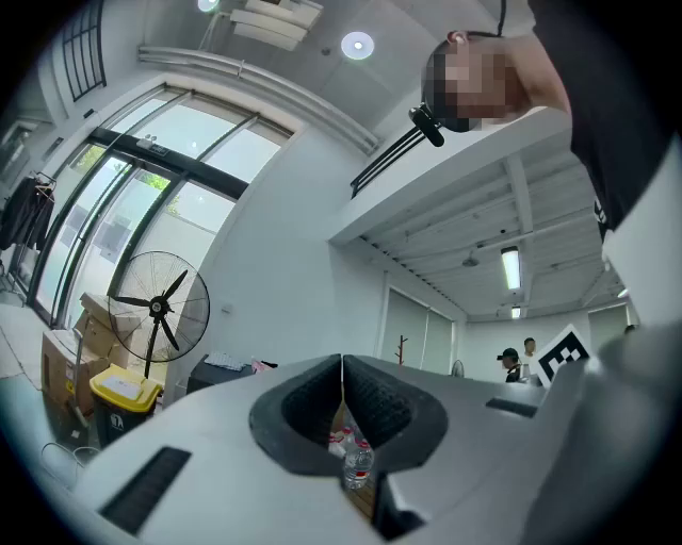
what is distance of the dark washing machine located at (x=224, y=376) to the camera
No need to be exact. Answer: 0.76 m
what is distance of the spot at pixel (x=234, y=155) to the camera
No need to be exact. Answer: 2.05 m
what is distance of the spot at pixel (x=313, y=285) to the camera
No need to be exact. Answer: 2.00 m
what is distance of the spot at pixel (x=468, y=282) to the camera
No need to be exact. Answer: 2.92 m
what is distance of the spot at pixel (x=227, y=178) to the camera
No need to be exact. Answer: 1.87 m
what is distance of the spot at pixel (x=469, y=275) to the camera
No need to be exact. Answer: 2.66 m
